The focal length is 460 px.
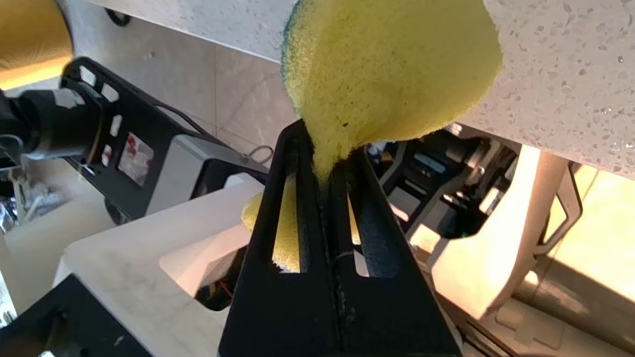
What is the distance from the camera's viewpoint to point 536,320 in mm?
1272

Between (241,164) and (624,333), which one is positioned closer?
(241,164)

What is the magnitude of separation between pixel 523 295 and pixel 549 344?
0.158 meters

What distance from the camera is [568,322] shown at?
50.83 inches

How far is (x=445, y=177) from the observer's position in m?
1.055

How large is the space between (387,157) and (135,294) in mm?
879

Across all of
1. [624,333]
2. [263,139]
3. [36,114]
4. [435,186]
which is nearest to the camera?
[36,114]

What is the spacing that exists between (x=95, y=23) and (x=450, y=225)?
5.799 feet

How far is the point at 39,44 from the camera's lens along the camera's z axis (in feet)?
6.390

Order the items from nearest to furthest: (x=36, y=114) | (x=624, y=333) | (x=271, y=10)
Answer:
1. (x=271, y=10)
2. (x=36, y=114)
3. (x=624, y=333)

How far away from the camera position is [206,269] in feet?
1.233

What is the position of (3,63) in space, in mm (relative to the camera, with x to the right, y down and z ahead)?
(-1368, -503, 1824)

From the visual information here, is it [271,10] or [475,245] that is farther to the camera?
[475,245]

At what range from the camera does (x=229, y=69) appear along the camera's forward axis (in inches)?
64.00

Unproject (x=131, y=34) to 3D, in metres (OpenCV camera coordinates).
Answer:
(-0.800, -0.616, 1.852)

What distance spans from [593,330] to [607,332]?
1.18 inches

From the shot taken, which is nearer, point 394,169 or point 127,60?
point 394,169

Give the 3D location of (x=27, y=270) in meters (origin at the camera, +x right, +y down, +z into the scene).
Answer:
(-0.998, 0.317, 1.481)

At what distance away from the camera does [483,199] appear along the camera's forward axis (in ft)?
3.634

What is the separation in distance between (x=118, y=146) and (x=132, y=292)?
0.345 m

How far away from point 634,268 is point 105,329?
1.264m

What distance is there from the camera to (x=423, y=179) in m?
1.054

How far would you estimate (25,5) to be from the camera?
1918mm
